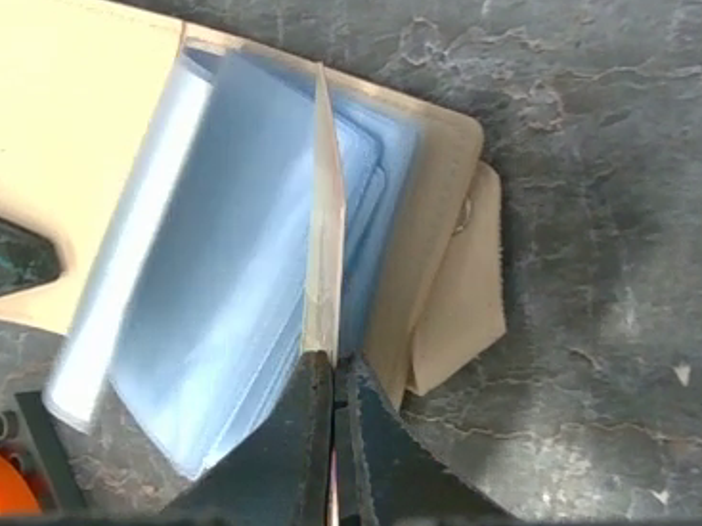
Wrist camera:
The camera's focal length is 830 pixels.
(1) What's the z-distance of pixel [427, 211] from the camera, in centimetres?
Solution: I'd estimate 16.2 cm.
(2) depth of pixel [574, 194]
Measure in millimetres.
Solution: I'd estimate 169 mm.
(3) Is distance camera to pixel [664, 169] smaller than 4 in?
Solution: No
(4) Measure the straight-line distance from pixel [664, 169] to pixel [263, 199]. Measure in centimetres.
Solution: Close to 8.0 cm.
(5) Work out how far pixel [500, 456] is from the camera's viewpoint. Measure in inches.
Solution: Around 7.0 in.
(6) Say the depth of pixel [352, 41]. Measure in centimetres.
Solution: Somewhere near 20.4 cm.
